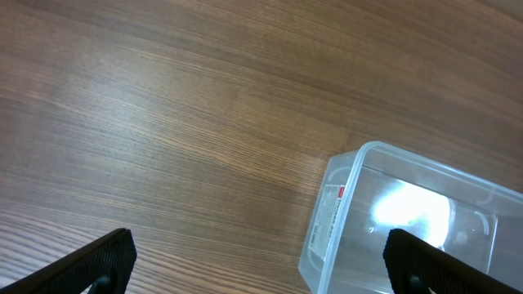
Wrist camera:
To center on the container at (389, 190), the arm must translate right.
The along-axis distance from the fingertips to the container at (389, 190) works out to 24.2 cm.
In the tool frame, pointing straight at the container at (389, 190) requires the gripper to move down.
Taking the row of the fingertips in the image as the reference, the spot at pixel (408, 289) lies below it.
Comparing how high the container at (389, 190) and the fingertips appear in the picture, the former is higher.
